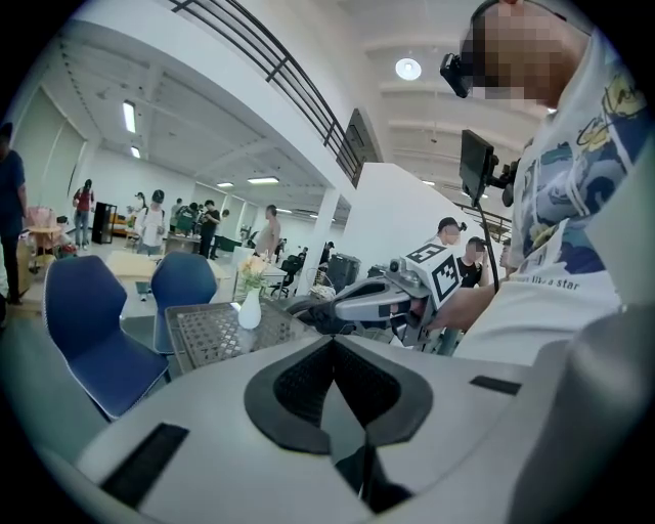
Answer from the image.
Prompt: How far off is point (315,254) from whoever took this picture, in m?
Response: 3.22 meters

Prompt: Need the closer of point (213,342) and point (359,234) to the camera.
Response: point (213,342)

Prompt: What distance is the flowers @ (254,273) from the camera at, in m?
Response: 0.61 meters

